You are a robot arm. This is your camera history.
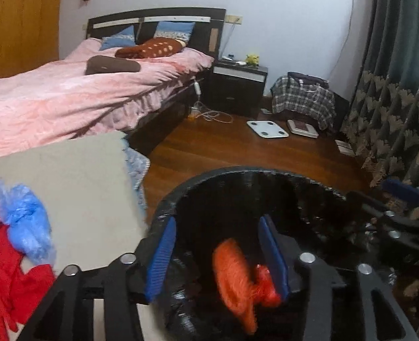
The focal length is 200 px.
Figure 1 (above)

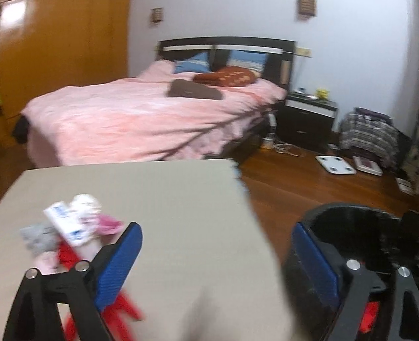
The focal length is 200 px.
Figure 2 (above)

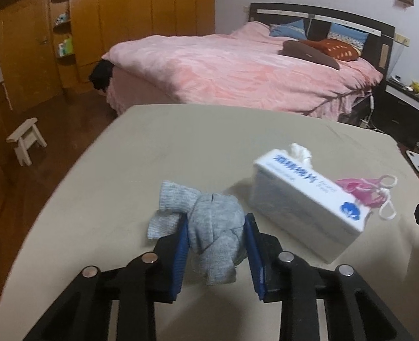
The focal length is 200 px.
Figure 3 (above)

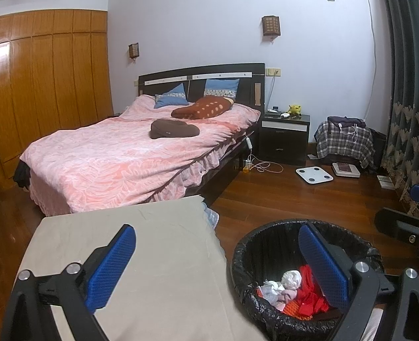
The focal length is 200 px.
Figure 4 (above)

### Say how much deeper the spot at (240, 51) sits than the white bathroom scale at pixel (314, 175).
by 35 centimetres

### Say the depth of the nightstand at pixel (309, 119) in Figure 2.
About 161 centimetres from the camera.

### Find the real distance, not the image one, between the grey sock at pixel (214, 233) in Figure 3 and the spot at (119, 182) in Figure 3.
It comes to 17 centimetres.

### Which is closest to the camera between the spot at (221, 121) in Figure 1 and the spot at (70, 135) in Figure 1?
The spot at (70, 135) in Figure 1 is in front.

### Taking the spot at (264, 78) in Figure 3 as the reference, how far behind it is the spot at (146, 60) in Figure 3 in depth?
Roughly 10 centimetres.

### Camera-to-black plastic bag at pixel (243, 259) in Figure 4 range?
The camera is 38 centimetres from the black plastic bag at pixel (243, 259) in Figure 4.

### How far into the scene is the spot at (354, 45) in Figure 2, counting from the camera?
I'd estimate 133 centimetres.

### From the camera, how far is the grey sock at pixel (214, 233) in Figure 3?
10 centimetres from the camera.

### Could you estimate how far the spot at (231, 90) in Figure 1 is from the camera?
Somewhere near 169 centimetres.

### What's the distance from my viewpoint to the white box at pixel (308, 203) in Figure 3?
Estimated at 13 centimetres.

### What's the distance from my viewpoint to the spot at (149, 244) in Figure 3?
17 centimetres, roughly.

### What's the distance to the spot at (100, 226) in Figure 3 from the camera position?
About 18 centimetres.

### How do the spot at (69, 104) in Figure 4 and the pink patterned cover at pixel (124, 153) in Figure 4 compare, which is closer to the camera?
That's the pink patterned cover at pixel (124, 153) in Figure 4.

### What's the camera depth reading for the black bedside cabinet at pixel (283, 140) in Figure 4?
Maybe 185 centimetres.

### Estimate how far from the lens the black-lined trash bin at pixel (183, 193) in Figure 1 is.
Around 26 centimetres.

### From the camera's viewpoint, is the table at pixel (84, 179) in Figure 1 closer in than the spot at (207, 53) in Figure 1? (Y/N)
Y

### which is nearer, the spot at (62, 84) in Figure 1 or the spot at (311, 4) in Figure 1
The spot at (62, 84) in Figure 1, I think.

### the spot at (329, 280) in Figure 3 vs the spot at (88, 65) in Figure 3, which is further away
Farther: the spot at (88, 65) in Figure 3

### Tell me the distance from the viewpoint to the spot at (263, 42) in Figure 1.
Looks like 166 centimetres.

